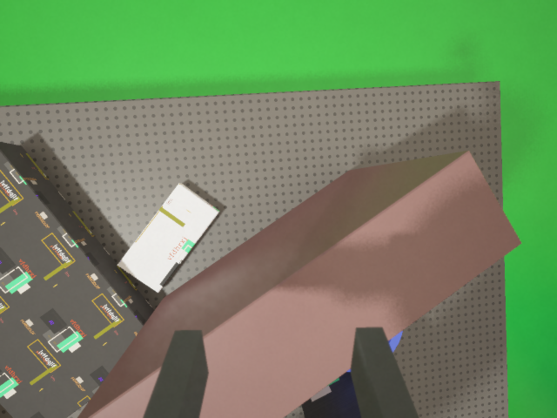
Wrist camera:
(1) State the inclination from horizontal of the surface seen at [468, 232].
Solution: 0 deg
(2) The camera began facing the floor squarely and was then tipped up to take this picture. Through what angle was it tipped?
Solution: 8 deg
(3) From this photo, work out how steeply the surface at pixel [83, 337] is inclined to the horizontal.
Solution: 0 deg
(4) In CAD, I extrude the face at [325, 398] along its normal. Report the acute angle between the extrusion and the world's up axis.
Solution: 90 deg
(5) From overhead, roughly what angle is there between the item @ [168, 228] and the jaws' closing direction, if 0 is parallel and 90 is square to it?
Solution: 52 deg
